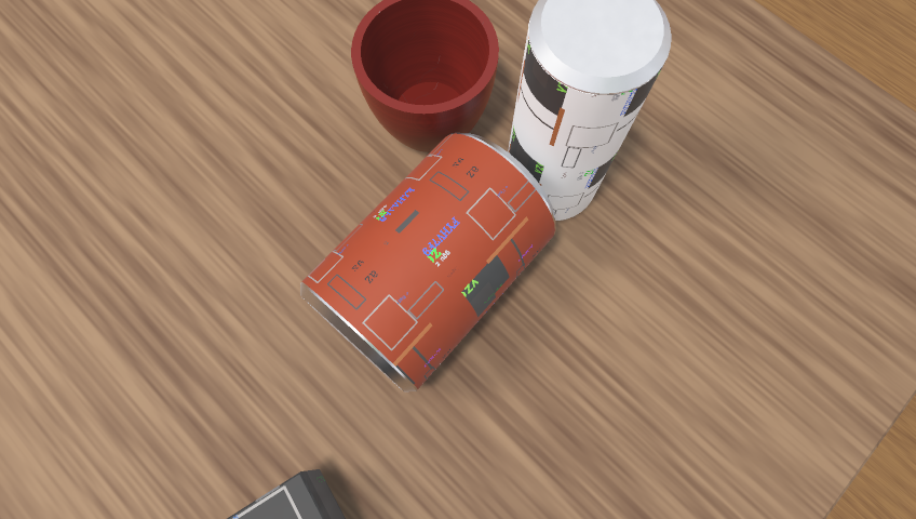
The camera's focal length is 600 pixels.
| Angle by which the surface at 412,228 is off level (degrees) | 11° |
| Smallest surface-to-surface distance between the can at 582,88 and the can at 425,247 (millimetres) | 7 mm |
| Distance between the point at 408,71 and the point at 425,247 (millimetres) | 145 mm |
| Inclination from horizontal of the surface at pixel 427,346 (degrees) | 56° |
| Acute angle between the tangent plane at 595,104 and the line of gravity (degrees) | 0° |
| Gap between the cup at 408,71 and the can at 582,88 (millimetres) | 18 mm |
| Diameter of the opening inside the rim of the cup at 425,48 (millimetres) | 65 mm |
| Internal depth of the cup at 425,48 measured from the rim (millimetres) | 60 mm |
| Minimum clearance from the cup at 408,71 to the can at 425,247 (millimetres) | 6 mm |
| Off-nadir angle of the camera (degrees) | 18° |
